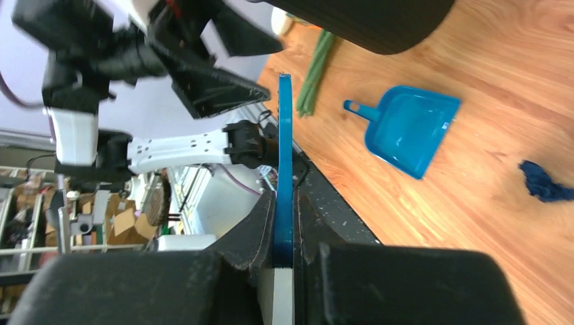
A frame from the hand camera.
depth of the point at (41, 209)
It's 371.5 cm away.
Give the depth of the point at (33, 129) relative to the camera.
70.5 cm, roughly.
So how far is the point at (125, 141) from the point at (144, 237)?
Straight line: 370.3 cm.
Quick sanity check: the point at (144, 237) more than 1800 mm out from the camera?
Yes
